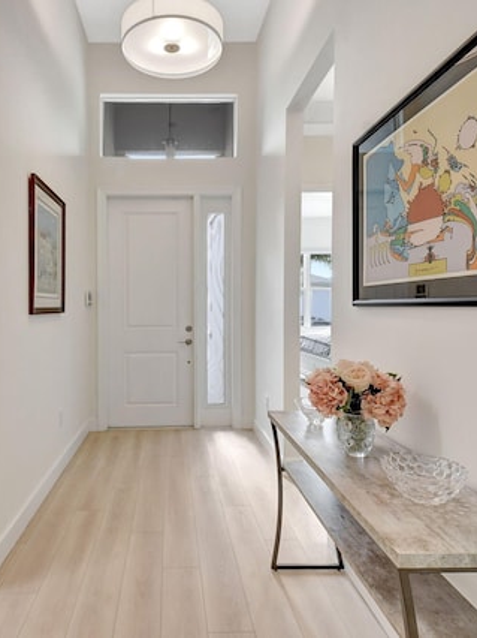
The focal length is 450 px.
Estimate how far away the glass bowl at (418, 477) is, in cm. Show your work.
Edge pixels: (380, 464), (467, 481)
Real span ≈ 22.0 cm
Span in the image = √((467 − 380)² + (481 − 464)²) = 89 px
Depth = focal length × real span ÷ span in the image = 450 × 22.0 ÷ 89 = 111.2 cm
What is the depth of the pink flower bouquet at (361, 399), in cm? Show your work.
Edge pixels: (304, 380), (407, 403)
Real span ≈ 33.0 cm
Span in the image = √((407 − 304)² + (403 − 380)²) = 106 px
Depth = focal length × real span ÷ span in the image = 450 × 33.0 ÷ 106 = 140.1 cm
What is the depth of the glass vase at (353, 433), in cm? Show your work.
Edge pixels: (355, 414), (355, 457)
Real span ≈ 13.9 cm
Span in the image = 457 − 414 = 43 px
Depth = focal length × real span ÷ span in the image = 450 × 13.9 ÷ 43 = 145.5 cm
